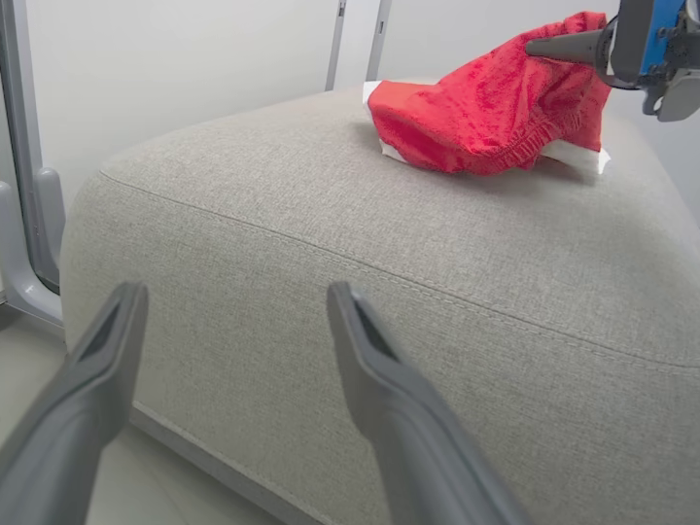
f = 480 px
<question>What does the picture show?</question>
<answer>A gripper's two grey fingers face a large rounded grey fabric surface, where another gripper holds a piece of fabric near some white material.</answer>
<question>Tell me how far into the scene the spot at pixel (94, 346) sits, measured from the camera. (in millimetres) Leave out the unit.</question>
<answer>76</answer>
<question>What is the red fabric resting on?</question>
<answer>The grey upholstered surface</answer>
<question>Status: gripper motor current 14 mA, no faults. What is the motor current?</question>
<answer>14 mA</answer>
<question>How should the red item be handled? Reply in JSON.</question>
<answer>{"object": "red fabric", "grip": "pinch a fold gently", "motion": "lift slowly", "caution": "another gripper is already holding it"}</answer>
